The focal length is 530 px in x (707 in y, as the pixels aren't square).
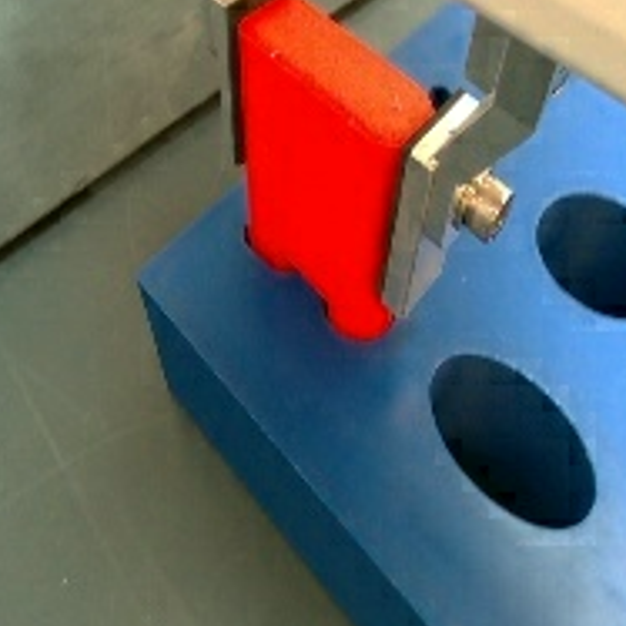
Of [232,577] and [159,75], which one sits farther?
[159,75]

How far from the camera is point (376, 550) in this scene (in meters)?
0.129

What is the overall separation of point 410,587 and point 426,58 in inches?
6.52

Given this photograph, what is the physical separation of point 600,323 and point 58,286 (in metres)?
0.213

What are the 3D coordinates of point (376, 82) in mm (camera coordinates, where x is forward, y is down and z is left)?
(119, -39, -14)

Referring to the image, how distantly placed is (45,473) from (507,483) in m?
0.163

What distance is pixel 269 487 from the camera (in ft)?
0.538

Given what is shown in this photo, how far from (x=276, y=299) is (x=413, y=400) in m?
0.048

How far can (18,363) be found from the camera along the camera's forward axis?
211 millimetres

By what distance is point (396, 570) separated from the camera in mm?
127

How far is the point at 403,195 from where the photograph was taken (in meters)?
0.114

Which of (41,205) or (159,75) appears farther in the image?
(159,75)

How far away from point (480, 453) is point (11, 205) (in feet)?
0.714

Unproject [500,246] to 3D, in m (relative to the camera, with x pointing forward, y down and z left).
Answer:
(0.175, -0.017, -0.062)

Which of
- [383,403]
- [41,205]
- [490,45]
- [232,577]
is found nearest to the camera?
[490,45]

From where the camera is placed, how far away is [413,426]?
145 millimetres

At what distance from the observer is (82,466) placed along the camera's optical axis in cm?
19.0

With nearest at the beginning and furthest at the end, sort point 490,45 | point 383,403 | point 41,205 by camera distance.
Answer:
point 490,45
point 383,403
point 41,205

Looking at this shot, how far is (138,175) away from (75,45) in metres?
0.055

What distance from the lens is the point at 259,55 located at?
0.126 metres

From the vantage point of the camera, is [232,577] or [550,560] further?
[232,577]

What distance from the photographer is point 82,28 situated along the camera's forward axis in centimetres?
25.1

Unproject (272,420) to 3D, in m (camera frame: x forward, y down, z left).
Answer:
(0.146, 0.022, 0.011)
